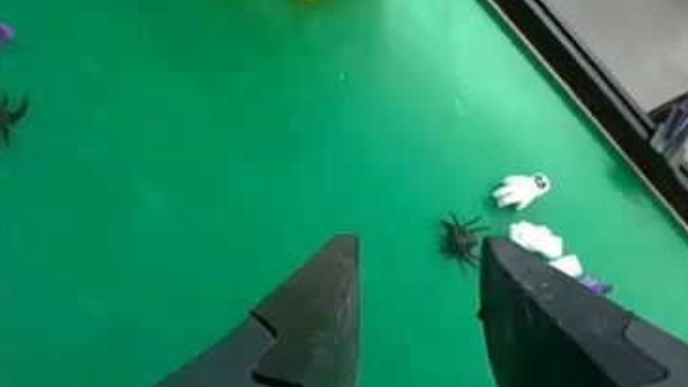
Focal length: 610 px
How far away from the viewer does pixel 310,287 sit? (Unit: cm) Around 8.4 centimeters
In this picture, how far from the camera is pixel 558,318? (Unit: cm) Around 7.4 centimeters
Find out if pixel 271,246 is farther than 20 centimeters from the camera Yes
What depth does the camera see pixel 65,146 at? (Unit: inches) Around 10.7 inches
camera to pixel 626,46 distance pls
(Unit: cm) Around 182.2 centimeters
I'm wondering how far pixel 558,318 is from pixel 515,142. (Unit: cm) Around 31.0 centimeters
